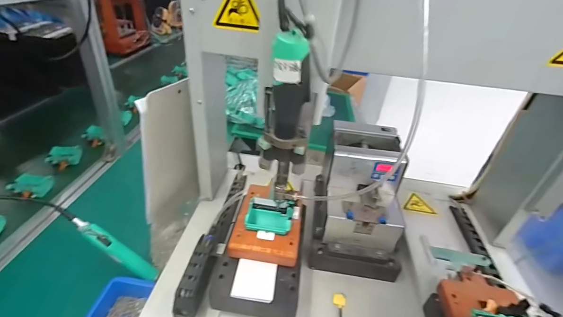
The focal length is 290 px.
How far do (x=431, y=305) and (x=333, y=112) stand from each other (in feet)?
3.282

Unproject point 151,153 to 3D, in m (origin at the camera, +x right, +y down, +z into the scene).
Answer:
(-0.231, -0.010, 0.511)

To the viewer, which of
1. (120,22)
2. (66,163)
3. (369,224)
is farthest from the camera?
(120,22)

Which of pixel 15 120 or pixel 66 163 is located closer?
pixel 66 163

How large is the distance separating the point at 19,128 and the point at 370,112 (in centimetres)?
133.8

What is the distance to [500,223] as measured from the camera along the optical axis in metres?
0.565

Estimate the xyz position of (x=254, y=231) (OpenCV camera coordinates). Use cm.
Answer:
(-4.1, 11.1, 43.9)

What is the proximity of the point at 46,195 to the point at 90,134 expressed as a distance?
279 millimetres

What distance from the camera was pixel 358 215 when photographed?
46.0 centimetres

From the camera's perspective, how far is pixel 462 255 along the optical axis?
392 millimetres

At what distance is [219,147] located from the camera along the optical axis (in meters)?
0.638

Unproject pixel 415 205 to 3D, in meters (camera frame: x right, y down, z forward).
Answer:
(0.293, 0.102, 0.630)

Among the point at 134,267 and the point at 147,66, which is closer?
the point at 134,267

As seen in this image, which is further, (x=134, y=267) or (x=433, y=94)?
(x=433, y=94)

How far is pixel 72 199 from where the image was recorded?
74.9 cm

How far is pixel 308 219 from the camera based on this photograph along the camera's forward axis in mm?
552

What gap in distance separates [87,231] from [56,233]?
6.98 inches

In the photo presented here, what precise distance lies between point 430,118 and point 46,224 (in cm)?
124.1

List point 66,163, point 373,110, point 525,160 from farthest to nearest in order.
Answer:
point 373,110 → point 66,163 → point 525,160

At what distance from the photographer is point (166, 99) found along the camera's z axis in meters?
0.482

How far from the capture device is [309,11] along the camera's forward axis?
327mm

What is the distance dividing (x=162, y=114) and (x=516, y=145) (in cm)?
64.3

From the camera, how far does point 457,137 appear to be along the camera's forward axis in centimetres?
105.3
